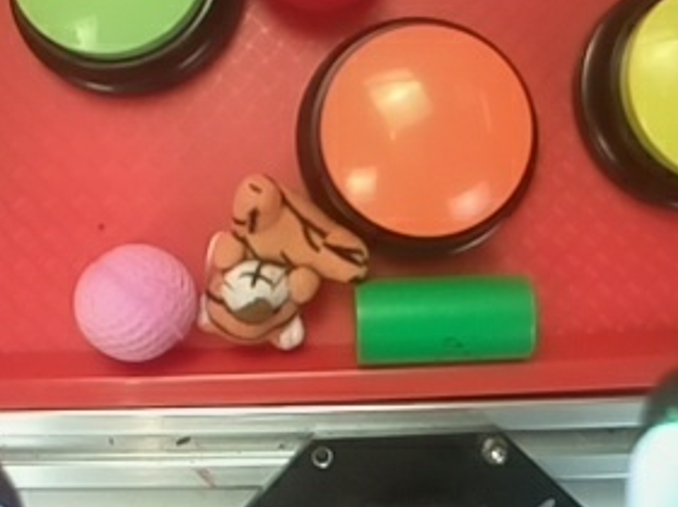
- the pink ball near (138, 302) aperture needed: 41 mm
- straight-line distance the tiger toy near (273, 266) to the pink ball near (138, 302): 46 mm
